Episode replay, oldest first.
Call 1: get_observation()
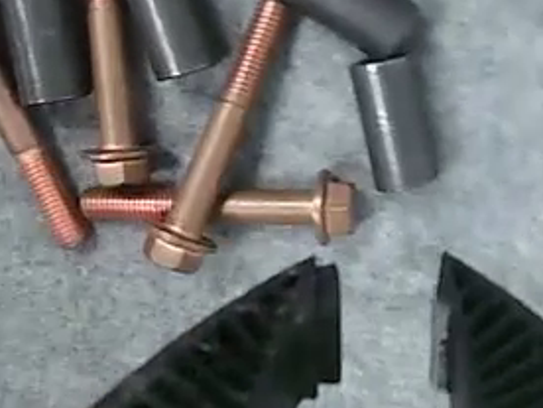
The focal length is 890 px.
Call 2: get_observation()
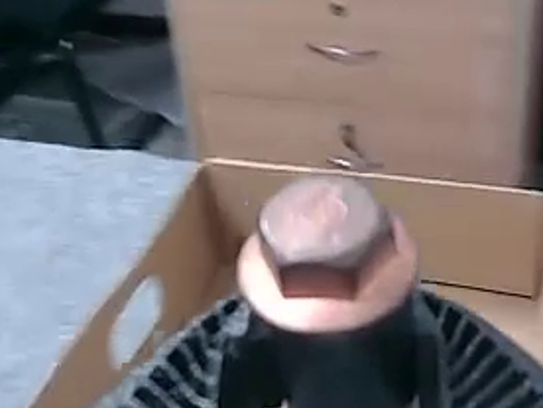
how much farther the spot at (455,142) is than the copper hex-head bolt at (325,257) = 111.5 cm
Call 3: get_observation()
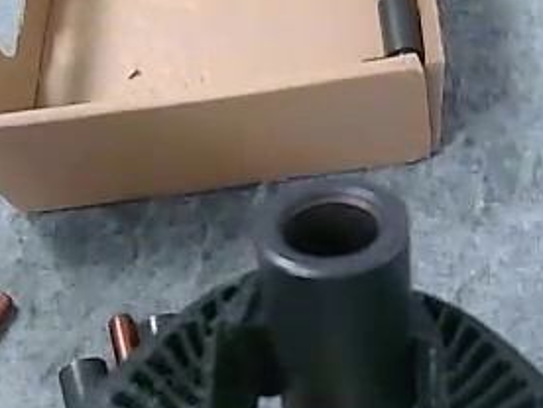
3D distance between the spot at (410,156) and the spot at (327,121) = 4.6 cm
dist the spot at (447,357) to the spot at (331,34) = 32.1 cm
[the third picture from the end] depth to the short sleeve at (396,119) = 22.2 cm
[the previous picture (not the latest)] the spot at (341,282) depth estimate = 11.1 cm
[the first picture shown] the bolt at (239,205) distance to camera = 24.1 cm
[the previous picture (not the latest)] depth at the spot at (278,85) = 127.4 cm
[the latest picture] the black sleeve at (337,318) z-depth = 11.5 cm
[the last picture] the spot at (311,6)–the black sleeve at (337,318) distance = 33.6 cm
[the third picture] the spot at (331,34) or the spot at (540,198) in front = The spot at (540,198)
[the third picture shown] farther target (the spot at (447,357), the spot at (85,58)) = The spot at (85,58)
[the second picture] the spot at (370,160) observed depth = 128.4 cm
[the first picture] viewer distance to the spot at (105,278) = 26.3 cm
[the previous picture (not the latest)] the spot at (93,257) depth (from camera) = 52.5 cm
